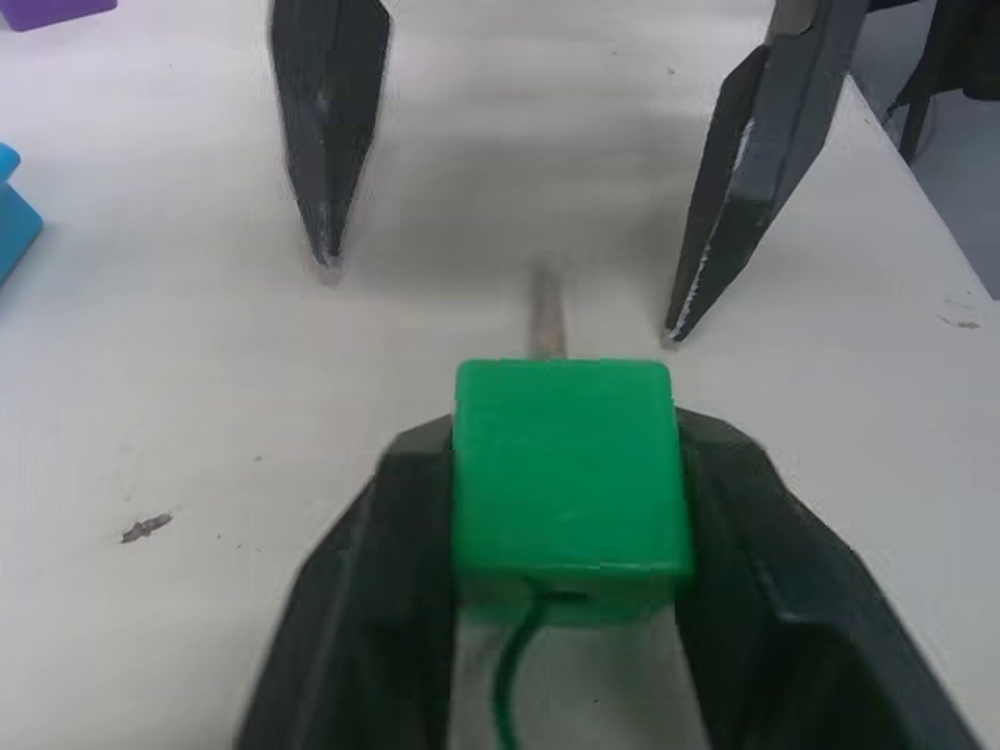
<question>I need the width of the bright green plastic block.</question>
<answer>27 millimetres</answer>
